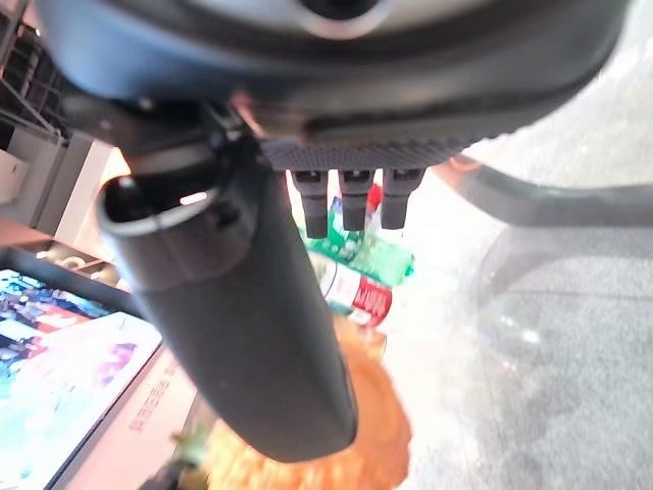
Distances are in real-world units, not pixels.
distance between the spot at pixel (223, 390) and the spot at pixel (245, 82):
0.056 m
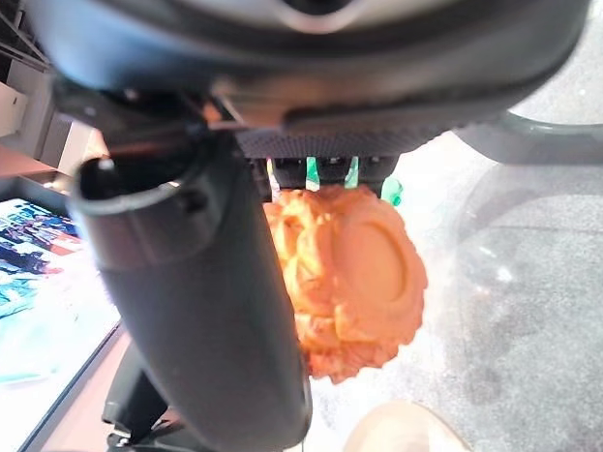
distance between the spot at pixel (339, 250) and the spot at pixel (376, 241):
0.018 m
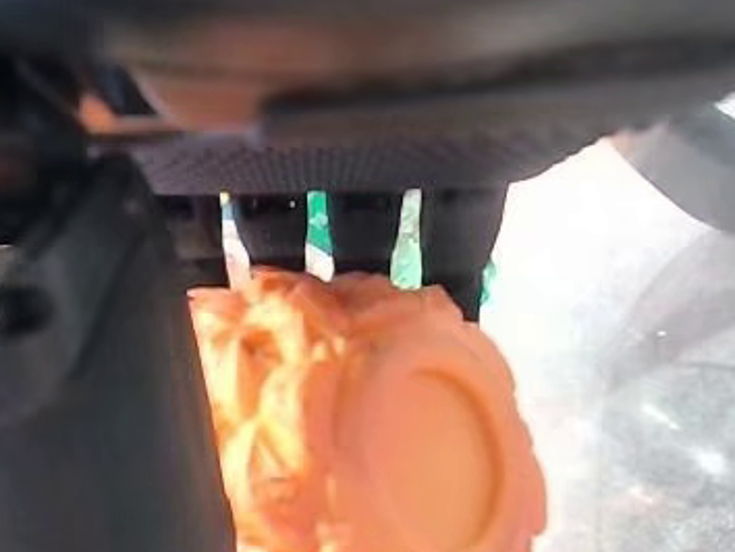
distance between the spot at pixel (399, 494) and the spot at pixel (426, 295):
0.035 m
